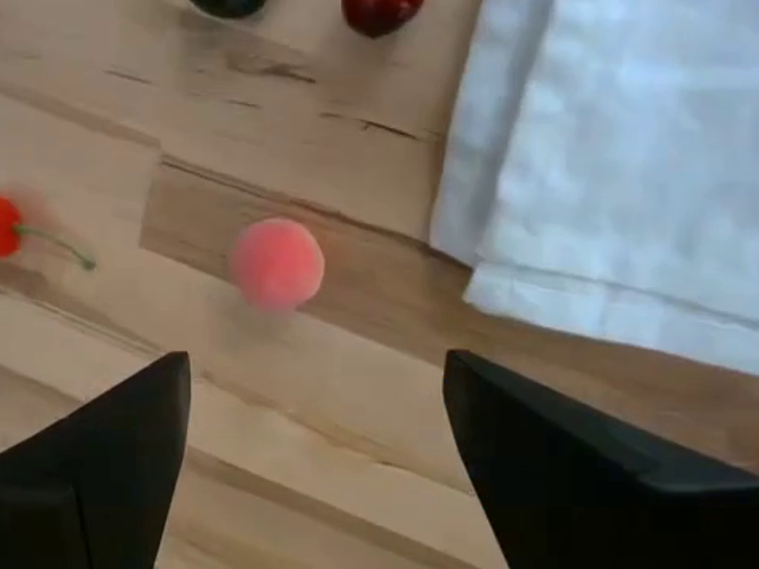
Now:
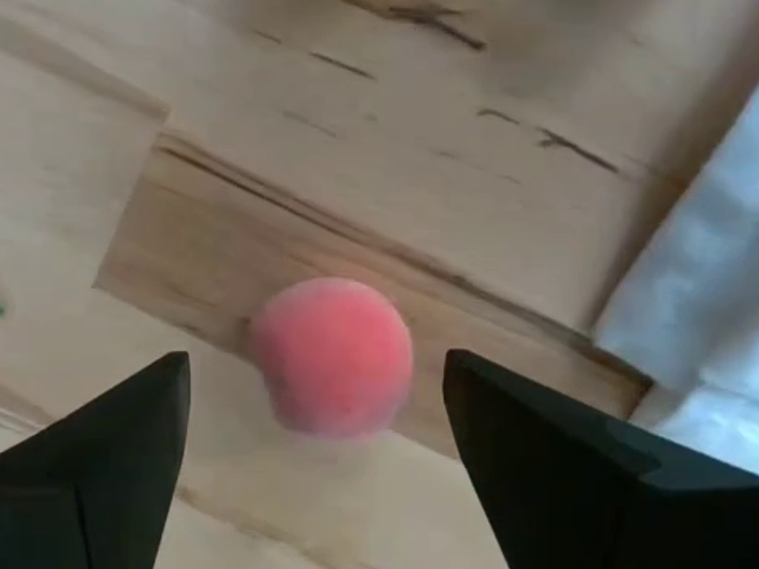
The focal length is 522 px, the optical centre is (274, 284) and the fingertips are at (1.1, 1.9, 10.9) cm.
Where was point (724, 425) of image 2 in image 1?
[506, 286]
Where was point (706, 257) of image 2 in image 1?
[466, 179]
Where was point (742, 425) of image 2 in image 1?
[518, 285]
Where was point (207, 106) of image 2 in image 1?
[178, 137]
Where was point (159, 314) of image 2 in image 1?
[176, 258]
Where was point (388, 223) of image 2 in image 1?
[287, 186]
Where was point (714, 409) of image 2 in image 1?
[495, 275]
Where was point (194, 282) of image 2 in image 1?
[192, 236]
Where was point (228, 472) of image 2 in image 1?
[231, 357]
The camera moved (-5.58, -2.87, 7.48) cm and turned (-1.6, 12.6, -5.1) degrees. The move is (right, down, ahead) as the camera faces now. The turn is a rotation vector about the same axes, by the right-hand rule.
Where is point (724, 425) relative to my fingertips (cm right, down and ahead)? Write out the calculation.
Same point in image 1: (506, 286)
Lens distortion: small
Corrected for the turn = (506, 286) rotated by (1.6, -12.6, 5.1) degrees = (379, 286)
Shift in x = 379 - 724 = -345 px
Pixels from centre = 379 - 274 = 105 px
Depth = (focal length · move right - pixels from centre · move ahead) / shift = (522 · (-5.58) - 105 · 7.48) / (-345) = (-2912.76 - 785.4) / (-345) = -3698.16 / (-345) = 10.7 cm
Right of the camera = (x - centre x) · depth / focal length = (724 - 274) · 10.7 / 522 = 9.2 cm
Down from the camera = (y - centre y) · depth / focal length = (425 - 284) · 10.7 / 522 = 2.9 cm
Offset = (right, down, depth) - fingertips = (9.2, 2.9, 10.7) - (1.1, 1.9, 10.9) = (8.1, 1.0, -0.2) cm
Between the fingers? no
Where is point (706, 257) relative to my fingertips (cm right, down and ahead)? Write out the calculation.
Same point in image 1: (466, 179)
Lens distortion: small
Corrected for the turn = (466, 179) rotated by (1.6, -12.6, 5.1) degrees = (353, 182)
Shift in x = 353 - 706 = -353 px
Pixels from centre = 353 - 274 = 79 px
Depth = (focal length · move right - pixels from centre · move ahead) / shift = (522 · (-5.58) - 79 · 7.48) / (-353) = (-2912.76 - 590.92) / (-353) = -3503.68 / (-353) = 9.9 cm
Right of the camera = (x - centre x) · depth / focal length = (706 - 274) · 9.9 / 522 = 8.2 cm
Down from the camera = (y - centre y) · depth / focal length = (257 - 284) · 9.9 / 522 = -0.5 cm
Offset = (right, down, depth) - fingertips = (8.2, -0.5, 9.9) - (1.1, 1.9, 10.9) = (7.1, -2.4, -1.0) cm
Between the fingers? no
